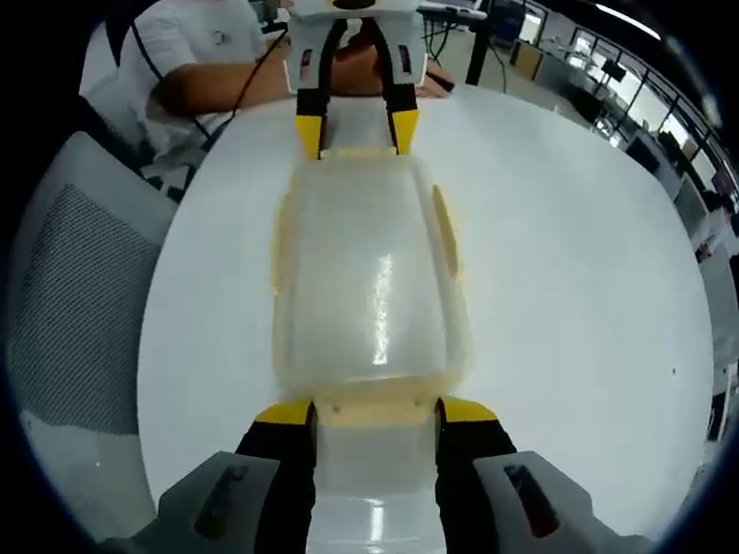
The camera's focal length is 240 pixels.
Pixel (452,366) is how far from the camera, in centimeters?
13.2
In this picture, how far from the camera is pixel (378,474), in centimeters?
10.8
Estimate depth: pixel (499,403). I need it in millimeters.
123
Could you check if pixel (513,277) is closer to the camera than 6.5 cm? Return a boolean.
false
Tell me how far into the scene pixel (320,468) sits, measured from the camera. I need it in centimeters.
10.9
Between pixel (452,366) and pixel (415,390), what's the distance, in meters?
0.028
